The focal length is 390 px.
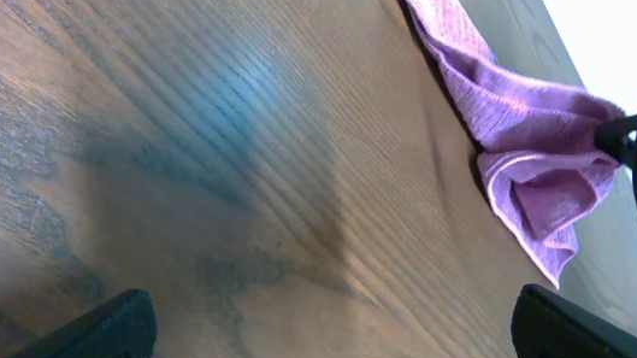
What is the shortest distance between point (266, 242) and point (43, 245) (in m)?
0.09

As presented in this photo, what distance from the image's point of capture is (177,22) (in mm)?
171

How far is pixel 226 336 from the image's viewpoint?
0.17 meters

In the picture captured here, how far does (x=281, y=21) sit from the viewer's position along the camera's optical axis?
0.21 metres

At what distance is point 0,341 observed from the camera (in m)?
0.12

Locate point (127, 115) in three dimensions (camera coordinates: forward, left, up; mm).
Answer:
(152, 74, 25)

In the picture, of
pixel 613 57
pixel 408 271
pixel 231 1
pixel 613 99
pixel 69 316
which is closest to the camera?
pixel 69 316

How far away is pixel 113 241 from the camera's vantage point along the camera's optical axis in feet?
0.47

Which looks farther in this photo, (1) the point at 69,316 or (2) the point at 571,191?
(2) the point at 571,191

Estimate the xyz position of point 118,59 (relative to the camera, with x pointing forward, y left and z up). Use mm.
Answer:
(153, 78, 47)

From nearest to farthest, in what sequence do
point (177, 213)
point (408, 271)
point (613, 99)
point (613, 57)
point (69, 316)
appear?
point (69, 316), point (177, 213), point (408, 271), point (613, 57), point (613, 99)

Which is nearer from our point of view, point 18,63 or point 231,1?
point 18,63

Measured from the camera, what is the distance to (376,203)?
0.785 ft

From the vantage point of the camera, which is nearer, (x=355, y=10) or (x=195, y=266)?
(x=195, y=266)

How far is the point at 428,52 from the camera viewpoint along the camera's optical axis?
12.15 inches

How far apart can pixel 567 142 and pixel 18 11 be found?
0.34m

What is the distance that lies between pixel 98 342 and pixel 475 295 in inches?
11.01

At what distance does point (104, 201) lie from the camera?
143mm

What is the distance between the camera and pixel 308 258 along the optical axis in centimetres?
20.0

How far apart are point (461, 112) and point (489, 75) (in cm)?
3.6

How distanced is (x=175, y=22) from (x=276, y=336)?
0.15 meters

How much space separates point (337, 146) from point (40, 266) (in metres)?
0.15

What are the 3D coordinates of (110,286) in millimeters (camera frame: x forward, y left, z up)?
(140, 74, -38)
